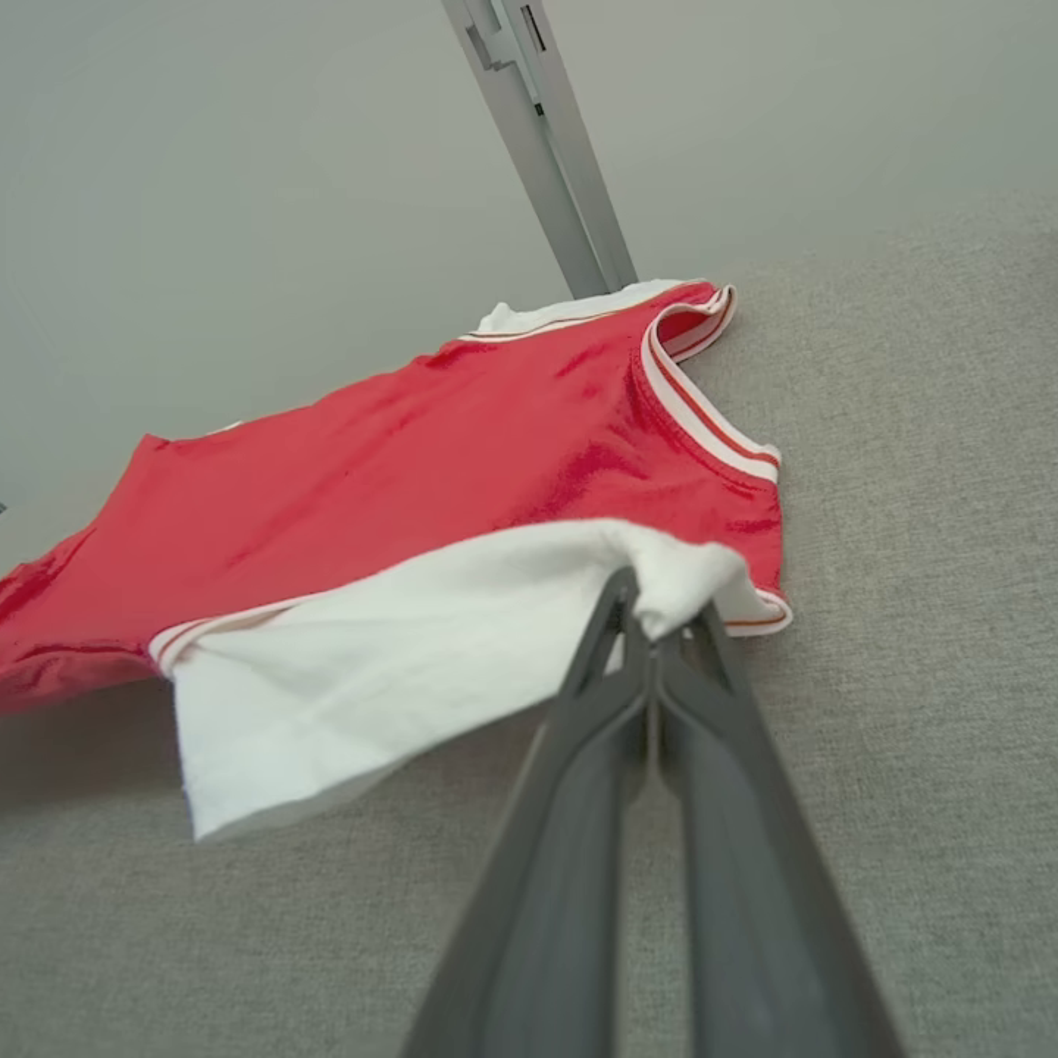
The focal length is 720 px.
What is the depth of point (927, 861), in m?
0.17
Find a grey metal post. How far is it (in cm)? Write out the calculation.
Pixel: (540, 138)
Endpoints: (509, 153), (583, 123)
Span in pixels = sqrt((583 - 509)^2 + (153 - 123)^2) = 80 px
True span: about 7.6 cm
Depth = focal length * true span / span in pixels = 720 * 7.6 / 80 = 68.4 cm
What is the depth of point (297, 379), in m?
0.89
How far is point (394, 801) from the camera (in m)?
0.23
